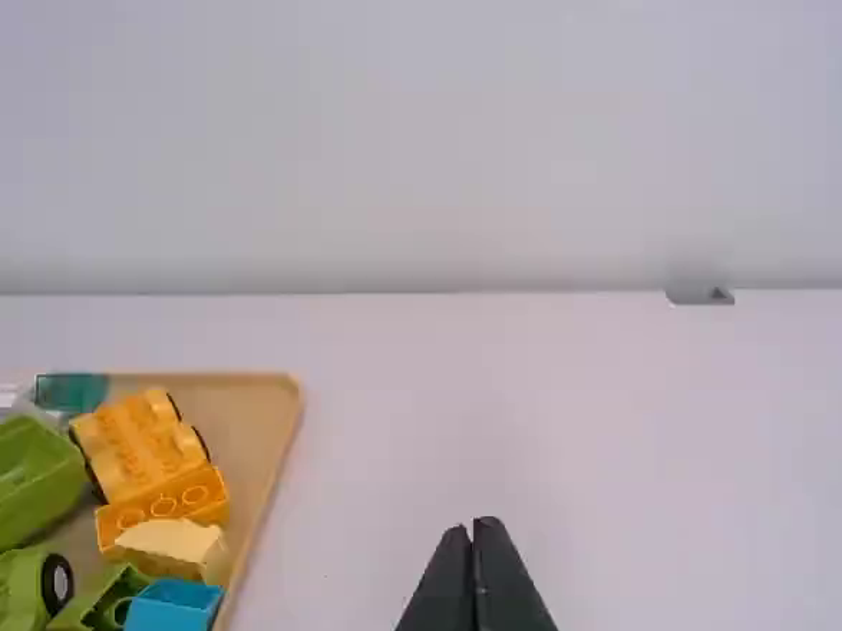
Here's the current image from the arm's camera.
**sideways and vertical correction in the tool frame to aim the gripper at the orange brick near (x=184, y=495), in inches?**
The sideways and vertical offset from the gripper's axis to the orange brick near (x=184, y=495) is 6.3 inches to the left and 5.4 inches down.

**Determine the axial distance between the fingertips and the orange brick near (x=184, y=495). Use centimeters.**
Projected onto the approach axis, the distance from the fingertips to the orange brick near (x=184, y=495) comes to 17.2 centimeters.

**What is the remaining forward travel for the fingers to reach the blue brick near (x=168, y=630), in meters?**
Looking down the gripper's axis, the fingertips are behind the blue brick near (x=168, y=630) by 0.092 meters.

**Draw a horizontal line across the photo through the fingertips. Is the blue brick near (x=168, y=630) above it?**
No.

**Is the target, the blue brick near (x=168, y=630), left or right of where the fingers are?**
To bring the tool in line with the blue brick near (x=168, y=630), nudge it left.

